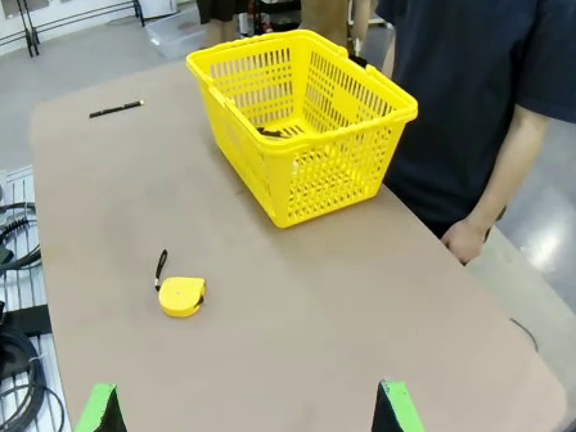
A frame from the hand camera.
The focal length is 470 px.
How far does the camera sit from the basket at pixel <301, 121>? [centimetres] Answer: Approx. 95.0 centimetres
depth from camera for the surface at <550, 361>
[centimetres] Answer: Approx. 154.0 centimetres
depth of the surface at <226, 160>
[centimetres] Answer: Approx. 87.7 centimetres
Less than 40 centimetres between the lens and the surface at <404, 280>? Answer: No
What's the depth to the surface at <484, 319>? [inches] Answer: Approx. 24.2 inches
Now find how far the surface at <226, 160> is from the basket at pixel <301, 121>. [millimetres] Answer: Approx. 184 millimetres
